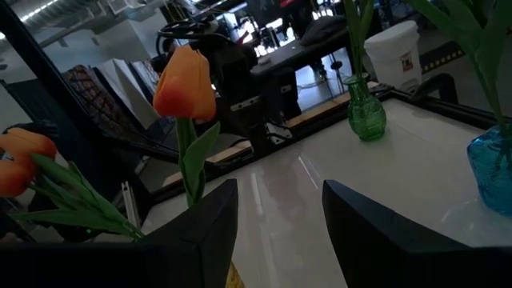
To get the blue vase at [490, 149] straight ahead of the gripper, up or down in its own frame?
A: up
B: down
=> B: down
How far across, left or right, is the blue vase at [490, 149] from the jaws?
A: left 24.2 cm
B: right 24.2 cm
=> B: right 24.2 cm
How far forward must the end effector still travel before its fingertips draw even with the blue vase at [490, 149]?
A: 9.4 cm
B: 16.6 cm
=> B: 16.6 cm
